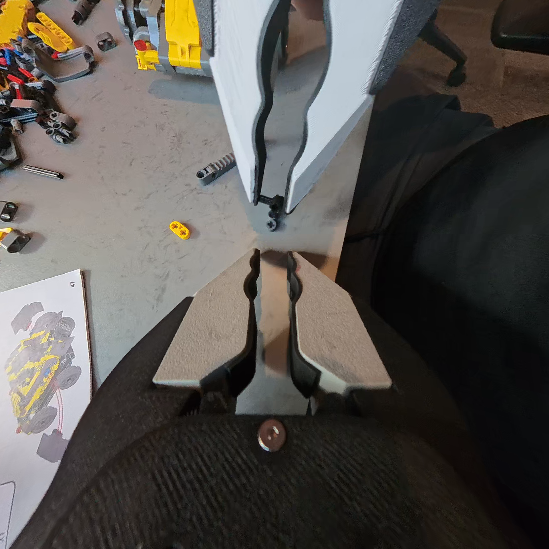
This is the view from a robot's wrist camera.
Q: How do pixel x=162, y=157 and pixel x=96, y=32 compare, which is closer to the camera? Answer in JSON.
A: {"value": "pixel x=162, y=157"}
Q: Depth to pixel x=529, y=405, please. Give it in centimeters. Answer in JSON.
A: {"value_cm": 11.1}
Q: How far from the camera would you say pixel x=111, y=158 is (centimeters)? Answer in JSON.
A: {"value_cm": 18.1}
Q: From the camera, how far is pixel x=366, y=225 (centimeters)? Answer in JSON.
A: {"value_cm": 25.4}
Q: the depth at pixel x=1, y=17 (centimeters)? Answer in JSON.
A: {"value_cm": 21.2}
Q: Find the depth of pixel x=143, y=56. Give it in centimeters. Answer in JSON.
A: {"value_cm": 16.8}
